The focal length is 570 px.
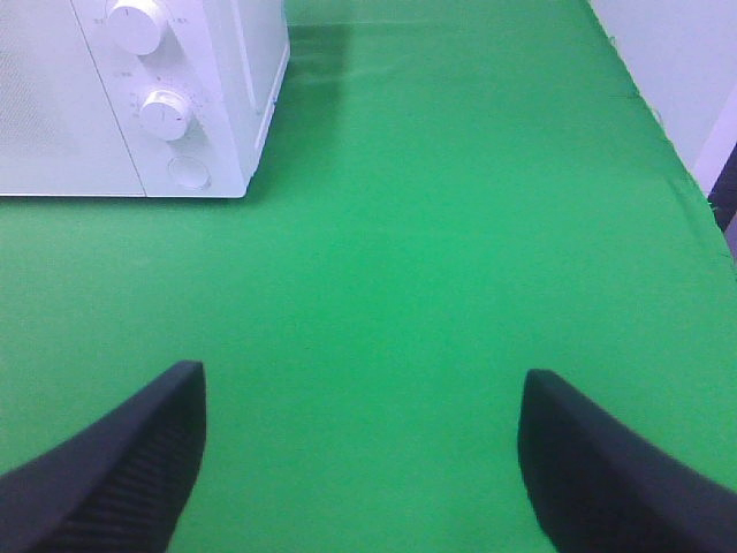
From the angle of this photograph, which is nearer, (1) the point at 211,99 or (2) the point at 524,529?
(2) the point at 524,529

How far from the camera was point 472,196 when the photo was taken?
21.25 inches

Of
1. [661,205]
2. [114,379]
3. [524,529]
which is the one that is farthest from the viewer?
[661,205]

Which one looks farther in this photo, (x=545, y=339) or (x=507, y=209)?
(x=507, y=209)

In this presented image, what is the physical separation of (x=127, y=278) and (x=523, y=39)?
1.844ft

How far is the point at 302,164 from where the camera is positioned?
58.2cm

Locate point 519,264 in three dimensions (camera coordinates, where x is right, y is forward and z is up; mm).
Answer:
(125, 478, -7)

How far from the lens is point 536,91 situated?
0.66m

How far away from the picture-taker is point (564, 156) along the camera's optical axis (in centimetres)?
57.8

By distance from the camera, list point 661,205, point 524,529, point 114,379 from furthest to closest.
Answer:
1. point 661,205
2. point 114,379
3. point 524,529

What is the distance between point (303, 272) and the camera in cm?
47.9

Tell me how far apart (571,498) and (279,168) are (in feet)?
1.67

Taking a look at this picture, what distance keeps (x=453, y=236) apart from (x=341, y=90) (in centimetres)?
27.0

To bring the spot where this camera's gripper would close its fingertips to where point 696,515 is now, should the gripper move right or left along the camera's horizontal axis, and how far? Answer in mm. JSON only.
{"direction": "right", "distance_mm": 40}

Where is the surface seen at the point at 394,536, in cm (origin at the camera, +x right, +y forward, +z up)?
(1.5, 33.1, -16.0)

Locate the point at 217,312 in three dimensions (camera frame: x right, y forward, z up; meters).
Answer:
(-0.119, 0.451, -0.045)

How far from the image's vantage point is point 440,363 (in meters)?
0.41

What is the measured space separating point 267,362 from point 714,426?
30.0cm

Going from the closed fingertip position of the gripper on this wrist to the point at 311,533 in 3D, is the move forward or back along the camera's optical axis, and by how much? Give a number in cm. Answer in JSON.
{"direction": "forward", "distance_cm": 21.4}

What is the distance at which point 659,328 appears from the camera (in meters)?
0.43

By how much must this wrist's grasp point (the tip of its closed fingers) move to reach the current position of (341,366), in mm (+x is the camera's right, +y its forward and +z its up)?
(-20, 292, -48)

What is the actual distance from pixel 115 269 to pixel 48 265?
0.193 feet

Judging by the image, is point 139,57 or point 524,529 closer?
point 524,529

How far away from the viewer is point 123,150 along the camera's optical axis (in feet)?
1.64

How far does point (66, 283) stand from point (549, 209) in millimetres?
421

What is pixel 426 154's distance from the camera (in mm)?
586

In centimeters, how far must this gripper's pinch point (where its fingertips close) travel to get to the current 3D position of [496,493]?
26.4
